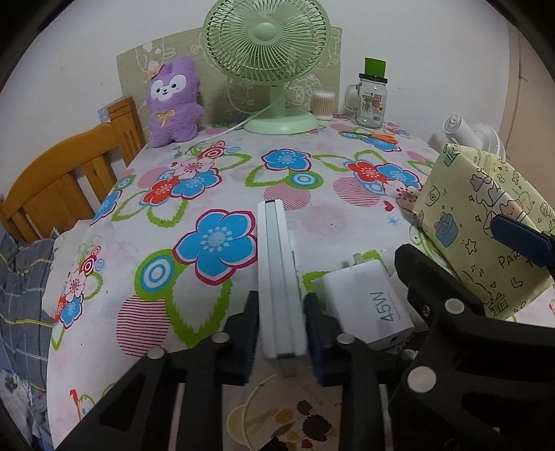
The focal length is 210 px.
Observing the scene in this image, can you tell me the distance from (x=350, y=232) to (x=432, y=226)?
0.091 m

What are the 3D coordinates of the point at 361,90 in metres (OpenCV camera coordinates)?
(0.194, -0.363, 0.385)

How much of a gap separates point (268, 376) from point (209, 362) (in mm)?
71

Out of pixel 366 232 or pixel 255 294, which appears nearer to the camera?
pixel 255 294

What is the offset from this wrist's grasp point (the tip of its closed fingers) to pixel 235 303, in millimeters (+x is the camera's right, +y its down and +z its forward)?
(-33, 10, 23)

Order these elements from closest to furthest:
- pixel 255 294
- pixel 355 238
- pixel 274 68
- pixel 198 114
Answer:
pixel 255 294 → pixel 355 238 → pixel 274 68 → pixel 198 114

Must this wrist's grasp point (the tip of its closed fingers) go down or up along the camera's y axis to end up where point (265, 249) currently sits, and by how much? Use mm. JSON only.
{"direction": "up", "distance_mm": 31}

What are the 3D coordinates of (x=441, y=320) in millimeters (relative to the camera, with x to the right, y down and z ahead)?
(50, 24, 48)

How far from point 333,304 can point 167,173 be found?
0.317 m

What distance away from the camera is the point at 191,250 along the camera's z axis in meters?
0.189

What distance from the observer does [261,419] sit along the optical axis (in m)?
0.091

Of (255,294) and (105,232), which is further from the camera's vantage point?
(105,232)

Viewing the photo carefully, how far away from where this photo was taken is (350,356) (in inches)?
2.58

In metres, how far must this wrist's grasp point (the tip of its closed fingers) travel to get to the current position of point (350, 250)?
0.088

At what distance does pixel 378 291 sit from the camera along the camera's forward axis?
0.394ft

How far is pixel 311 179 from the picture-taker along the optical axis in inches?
10.39

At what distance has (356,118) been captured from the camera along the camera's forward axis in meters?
0.442

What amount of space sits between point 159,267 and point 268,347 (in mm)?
144

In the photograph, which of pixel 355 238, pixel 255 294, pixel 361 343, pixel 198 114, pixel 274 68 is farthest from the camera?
pixel 198 114

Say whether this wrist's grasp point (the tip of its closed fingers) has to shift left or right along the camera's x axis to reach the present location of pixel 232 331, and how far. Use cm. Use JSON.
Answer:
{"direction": "left", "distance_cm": 2.0}

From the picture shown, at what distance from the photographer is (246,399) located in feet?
0.345

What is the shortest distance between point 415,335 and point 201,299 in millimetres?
166

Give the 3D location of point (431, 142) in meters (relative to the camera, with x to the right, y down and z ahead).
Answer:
(0.623, -0.415, 0.641)

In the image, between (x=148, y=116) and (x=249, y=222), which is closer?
(x=249, y=222)

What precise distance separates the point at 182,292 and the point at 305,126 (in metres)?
0.396

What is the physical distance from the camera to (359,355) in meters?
0.065

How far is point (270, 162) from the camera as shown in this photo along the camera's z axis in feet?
0.991
